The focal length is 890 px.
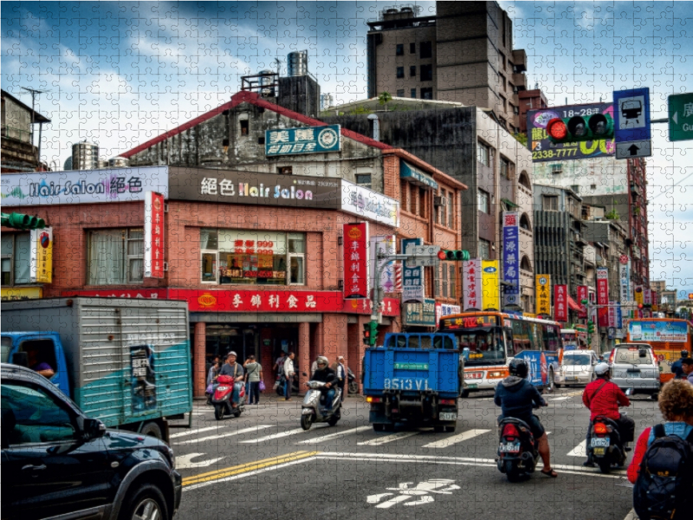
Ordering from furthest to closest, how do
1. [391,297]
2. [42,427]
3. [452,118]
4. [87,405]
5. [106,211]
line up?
[452,118]
[391,297]
[106,211]
[87,405]
[42,427]

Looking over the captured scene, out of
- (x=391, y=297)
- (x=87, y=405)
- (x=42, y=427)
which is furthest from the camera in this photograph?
(x=391, y=297)

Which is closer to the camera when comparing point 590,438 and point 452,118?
point 590,438

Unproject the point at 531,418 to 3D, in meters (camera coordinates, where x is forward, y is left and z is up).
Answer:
(12.20, -2.54, -2.17)

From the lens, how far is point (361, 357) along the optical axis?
3806cm

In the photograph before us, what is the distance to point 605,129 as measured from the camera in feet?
45.0

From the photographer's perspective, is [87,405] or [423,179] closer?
[87,405]

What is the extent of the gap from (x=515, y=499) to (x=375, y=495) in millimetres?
1656

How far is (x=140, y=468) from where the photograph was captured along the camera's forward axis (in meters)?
7.57

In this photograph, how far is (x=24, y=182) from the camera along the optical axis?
34.2 meters

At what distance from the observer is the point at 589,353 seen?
4384 centimetres

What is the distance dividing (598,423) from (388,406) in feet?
21.7

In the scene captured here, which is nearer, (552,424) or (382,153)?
(552,424)

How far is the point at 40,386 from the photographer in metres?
6.82

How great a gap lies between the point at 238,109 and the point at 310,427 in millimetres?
28384

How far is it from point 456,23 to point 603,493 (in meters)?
70.5

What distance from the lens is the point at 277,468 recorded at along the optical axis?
514 inches

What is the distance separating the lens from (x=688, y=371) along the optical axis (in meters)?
16.3

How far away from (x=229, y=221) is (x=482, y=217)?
2438 centimetres

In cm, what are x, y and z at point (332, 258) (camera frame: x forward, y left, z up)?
(3653, 59, 5)

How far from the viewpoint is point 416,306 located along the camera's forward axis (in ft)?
142

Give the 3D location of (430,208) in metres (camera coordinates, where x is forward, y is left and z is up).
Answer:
(47.34, -4.49, 2.74)

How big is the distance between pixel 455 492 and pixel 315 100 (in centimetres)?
4271
